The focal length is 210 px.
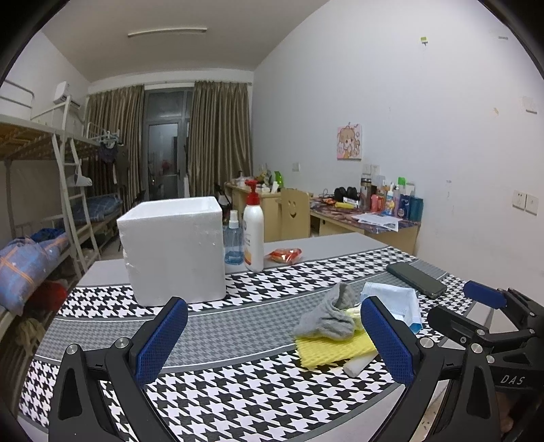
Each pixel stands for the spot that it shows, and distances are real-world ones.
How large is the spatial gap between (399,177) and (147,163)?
3.89 meters

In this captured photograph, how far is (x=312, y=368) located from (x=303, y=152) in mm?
2316

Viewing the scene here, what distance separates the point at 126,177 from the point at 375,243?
12.342 feet

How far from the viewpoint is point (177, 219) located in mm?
287

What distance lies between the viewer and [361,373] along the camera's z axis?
0.660 feet

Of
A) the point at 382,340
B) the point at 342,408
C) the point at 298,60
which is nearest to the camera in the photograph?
the point at 382,340

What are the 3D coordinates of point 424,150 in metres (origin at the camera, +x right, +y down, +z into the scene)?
(0.930, -0.530, 0.963)

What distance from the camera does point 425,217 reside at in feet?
3.40

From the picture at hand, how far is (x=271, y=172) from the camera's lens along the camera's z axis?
3.07m

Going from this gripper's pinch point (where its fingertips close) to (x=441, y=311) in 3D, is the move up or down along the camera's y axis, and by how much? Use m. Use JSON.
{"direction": "down", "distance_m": 0.018}

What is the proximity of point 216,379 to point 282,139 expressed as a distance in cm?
284.4

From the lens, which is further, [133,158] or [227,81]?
[227,81]

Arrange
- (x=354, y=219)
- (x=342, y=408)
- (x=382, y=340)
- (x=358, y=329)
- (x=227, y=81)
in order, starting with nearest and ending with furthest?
(x=382, y=340) < (x=342, y=408) < (x=358, y=329) < (x=354, y=219) < (x=227, y=81)

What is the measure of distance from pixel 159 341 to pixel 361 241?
710 mm

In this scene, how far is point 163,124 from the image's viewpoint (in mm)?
3117

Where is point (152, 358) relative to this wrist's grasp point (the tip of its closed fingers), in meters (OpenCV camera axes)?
(-0.049, 0.014, -0.067)

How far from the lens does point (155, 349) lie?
6.8cm

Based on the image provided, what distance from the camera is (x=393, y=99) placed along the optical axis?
41.42 inches

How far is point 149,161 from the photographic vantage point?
321.2 centimetres

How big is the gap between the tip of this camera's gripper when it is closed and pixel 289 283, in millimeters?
299

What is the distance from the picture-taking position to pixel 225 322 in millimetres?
301

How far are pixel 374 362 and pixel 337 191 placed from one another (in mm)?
1401

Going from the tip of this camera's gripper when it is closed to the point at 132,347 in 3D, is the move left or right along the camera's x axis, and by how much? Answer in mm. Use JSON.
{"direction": "left", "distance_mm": 55}

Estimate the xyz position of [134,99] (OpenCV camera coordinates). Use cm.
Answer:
(-249.4, -246.0, 252.9)

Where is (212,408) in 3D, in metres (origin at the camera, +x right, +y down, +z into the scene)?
(-0.064, 0.179, 0.157)

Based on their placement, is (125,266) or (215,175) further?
(215,175)

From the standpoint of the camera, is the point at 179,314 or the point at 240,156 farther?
the point at 240,156
